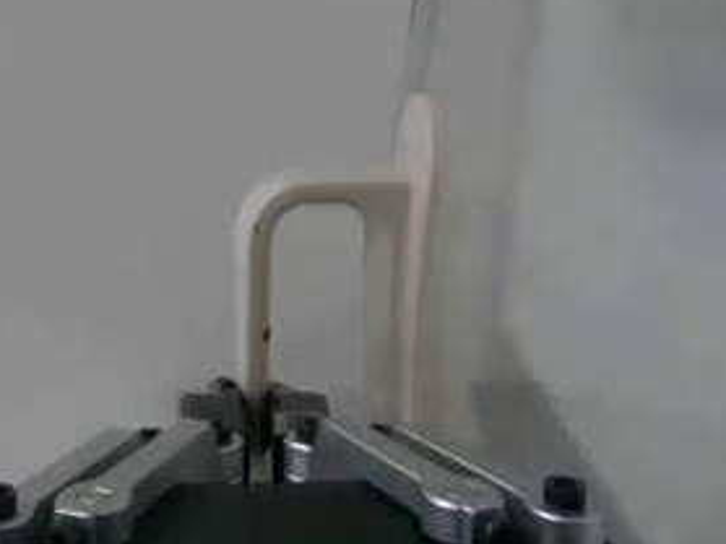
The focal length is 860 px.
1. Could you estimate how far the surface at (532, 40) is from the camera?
0.529 m
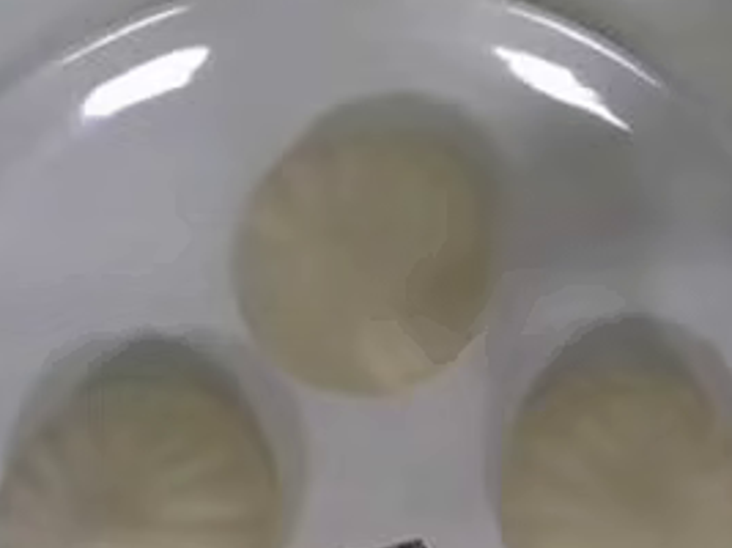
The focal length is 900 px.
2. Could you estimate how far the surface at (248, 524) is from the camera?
0.282 m
